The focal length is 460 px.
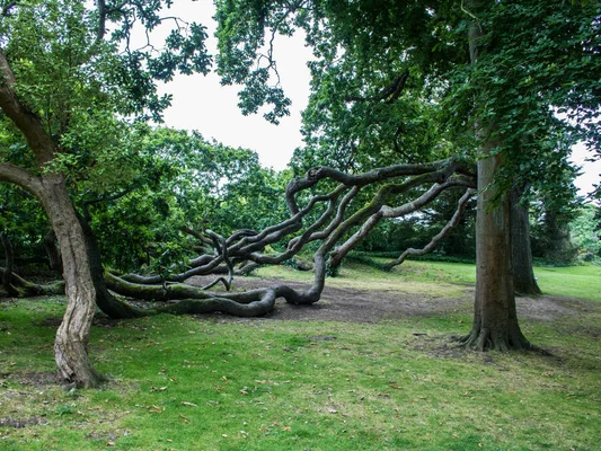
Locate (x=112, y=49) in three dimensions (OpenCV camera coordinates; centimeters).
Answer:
(-275, -258, 667)

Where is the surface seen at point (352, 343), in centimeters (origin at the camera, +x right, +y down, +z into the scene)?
(94, 214, 828)

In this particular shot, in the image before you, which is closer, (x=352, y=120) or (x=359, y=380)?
(x=359, y=380)

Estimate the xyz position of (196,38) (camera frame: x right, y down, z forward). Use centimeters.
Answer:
(-237, -426, 1041)

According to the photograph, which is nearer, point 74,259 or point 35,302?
point 74,259

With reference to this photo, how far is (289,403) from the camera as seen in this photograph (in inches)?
199

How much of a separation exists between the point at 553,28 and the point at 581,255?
38.1m

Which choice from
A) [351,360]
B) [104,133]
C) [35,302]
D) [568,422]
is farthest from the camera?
[35,302]

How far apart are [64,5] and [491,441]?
24.2 ft

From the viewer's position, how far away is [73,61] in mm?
6336

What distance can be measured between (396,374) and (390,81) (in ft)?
28.4

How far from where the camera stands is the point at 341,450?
3.96 metres

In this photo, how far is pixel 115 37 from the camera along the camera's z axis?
32.9 feet

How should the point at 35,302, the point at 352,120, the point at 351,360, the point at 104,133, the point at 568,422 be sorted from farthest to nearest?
the point at 352,120, the point at 35,302, the point at 351,360, the point at 104,133, the point at 568,422

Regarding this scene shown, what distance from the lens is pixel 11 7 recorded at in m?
8.72

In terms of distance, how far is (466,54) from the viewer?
9.46 metres

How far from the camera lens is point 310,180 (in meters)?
9.62

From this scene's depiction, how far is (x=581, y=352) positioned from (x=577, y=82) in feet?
19.3

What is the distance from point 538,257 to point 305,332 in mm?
29315

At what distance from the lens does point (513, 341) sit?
792cm

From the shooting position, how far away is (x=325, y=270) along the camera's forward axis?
1278cm

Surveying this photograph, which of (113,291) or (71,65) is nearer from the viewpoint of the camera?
(71,65)

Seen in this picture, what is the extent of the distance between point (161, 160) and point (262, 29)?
577 centimetres
